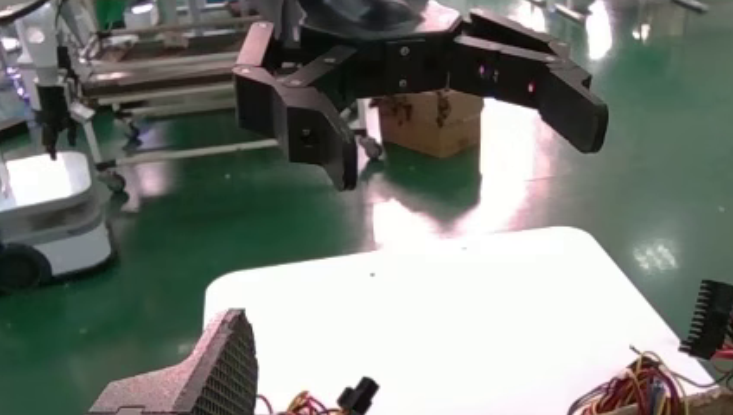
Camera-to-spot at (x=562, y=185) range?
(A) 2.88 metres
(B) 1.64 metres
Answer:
A
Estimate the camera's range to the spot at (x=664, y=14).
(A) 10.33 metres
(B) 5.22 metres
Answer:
B
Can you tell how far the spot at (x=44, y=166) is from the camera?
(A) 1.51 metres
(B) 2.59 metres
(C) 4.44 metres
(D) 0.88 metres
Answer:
B
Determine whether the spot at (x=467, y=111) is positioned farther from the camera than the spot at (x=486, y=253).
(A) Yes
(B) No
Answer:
A
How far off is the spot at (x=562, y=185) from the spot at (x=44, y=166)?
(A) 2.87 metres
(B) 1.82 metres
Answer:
B
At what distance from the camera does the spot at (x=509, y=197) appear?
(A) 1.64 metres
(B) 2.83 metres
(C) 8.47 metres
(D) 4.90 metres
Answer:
B
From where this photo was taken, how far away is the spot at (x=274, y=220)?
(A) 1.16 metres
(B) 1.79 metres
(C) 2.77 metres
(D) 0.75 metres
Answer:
C
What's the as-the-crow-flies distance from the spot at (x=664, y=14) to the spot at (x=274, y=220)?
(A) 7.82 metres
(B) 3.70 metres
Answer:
B
